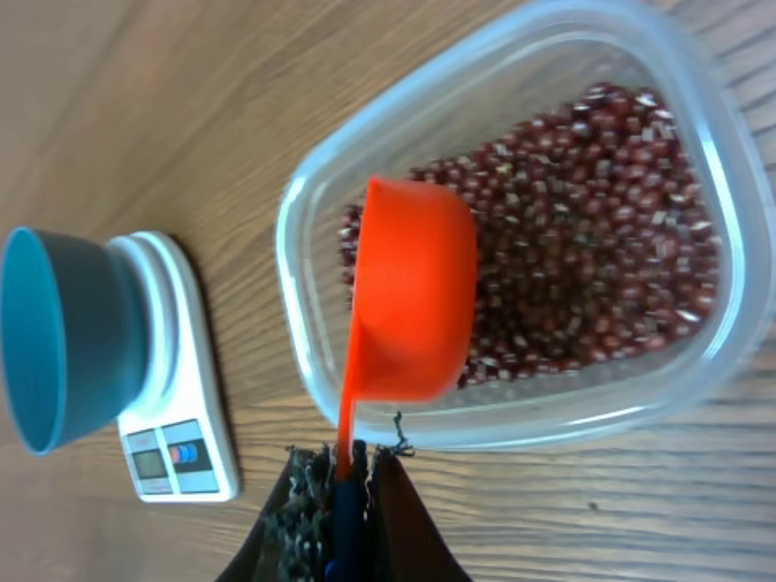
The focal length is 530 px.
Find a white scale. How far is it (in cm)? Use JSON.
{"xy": [178, 451], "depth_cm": 40.2}
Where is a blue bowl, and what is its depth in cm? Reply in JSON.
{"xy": [70, 304], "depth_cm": 33.3}
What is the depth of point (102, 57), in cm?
52.8
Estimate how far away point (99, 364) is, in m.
0.341
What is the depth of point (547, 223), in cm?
19.0
